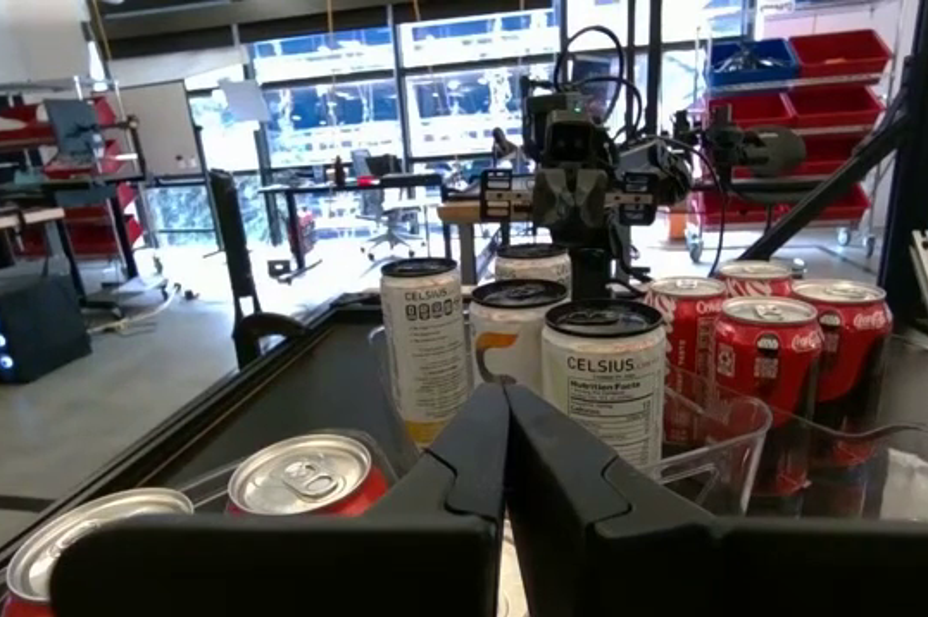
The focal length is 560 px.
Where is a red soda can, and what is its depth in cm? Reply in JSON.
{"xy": [311, 474], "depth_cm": 24.3}
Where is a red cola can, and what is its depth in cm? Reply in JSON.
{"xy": [766, 347], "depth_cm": 35.1}
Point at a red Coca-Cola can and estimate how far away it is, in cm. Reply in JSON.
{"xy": [754, 278], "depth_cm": 42.9}
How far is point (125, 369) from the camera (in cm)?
300.9
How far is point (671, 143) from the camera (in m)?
0.572
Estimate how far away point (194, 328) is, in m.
3.578
